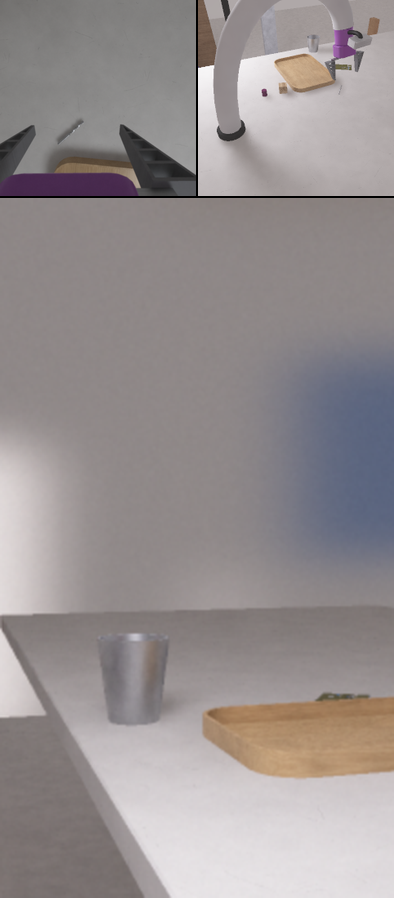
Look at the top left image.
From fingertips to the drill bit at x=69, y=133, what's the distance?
0.11 m

